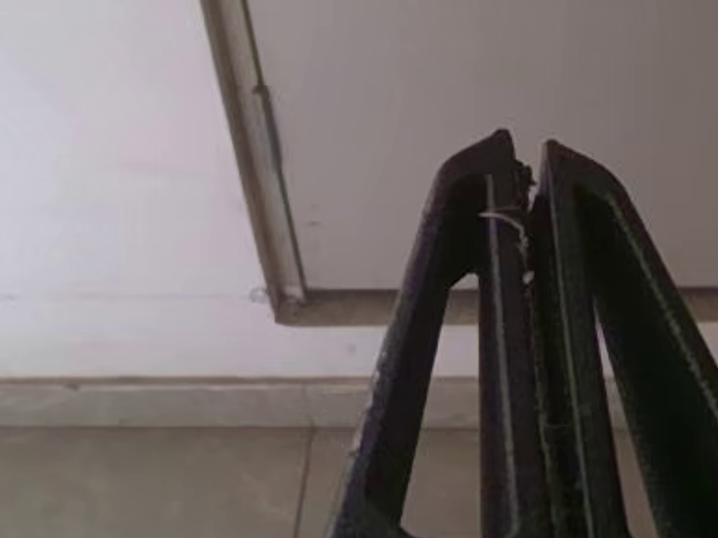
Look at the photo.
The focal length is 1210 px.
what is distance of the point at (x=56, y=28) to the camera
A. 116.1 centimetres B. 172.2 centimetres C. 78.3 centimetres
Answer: A.
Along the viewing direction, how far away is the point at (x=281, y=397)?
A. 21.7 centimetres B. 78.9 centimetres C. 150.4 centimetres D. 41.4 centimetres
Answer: C.
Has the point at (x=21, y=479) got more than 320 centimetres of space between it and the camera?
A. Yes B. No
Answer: B.
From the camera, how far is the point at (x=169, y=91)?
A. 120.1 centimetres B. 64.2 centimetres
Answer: A.
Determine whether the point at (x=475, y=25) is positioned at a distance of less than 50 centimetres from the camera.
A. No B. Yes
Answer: A.
